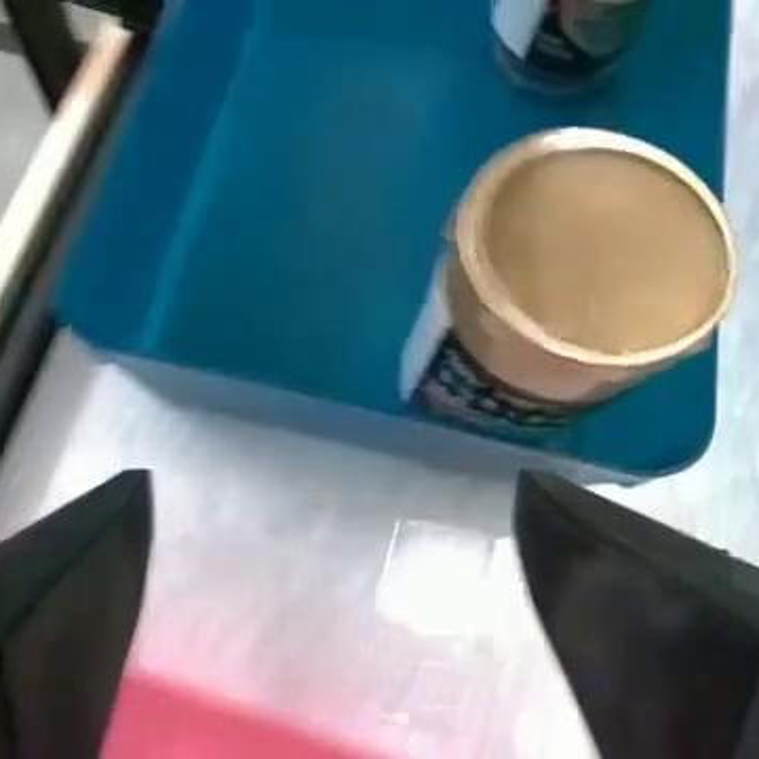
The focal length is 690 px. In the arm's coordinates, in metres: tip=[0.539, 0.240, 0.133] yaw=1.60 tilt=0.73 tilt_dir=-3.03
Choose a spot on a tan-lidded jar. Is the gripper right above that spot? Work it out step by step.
Tan-lidded jar: pixel (580, 292)
Where the gripper would land: (339, 584)
Error right in the image ≈ 0.051 m
Error up in the image ≈ 0.048 m
Image right, in the arm's axes = (cos(yaw), sin(yaw)) = (cos(1.60), sin(1.60)) = (-0.029, 1.000)
Image up, in the arm's axes = (-sin(yaw), cos(yaw)) = (-1.000, -0.029)
Move = error right · image right + error up · image up = 0.051 · (-0.029, 1.000) + 0.048 · (-1.000, -0.029) = (-0.049, 0.050) m
Goal = tip + move = (0.539, 0.240) + (-0.049, 0.050) = (0.490, 0.290) m
Distance to move = √((-0.049)² + 0.050²) = 0.070 m
Lined up (within 0.02 m)? 0.070 ≥ 0.02, so no
